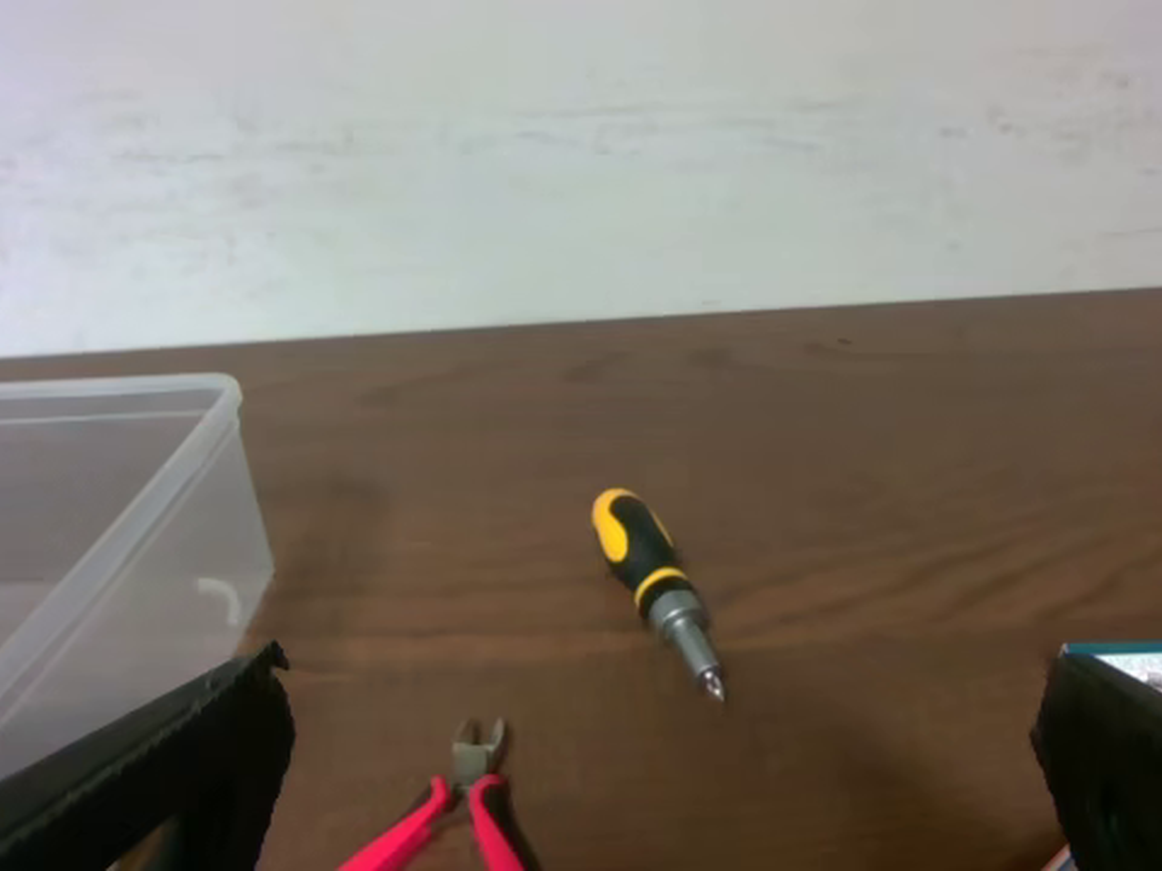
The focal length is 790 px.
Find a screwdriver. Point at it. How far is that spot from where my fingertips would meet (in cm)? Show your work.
Where the fingertips would meet: pixel (654, 720), depth ≈ 9.5 cm
Screwdriver: pixel (633, 535), depth ≈ 35.1 cm
Forward = object depth − fingertip depth = 35.1 − 9.5 = 25.6 cm
Right of the fingertips ≈ -1.0 cm
Down from the fingertips ≈ 1.1 cm
Straight-line distance = √(forward² + right² + down²) = √(25.6² + (-1.0)² + 1.1²) = 25.6 cm
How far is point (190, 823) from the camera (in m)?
0.083
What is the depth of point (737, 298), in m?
0.606
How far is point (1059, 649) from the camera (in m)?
0.313
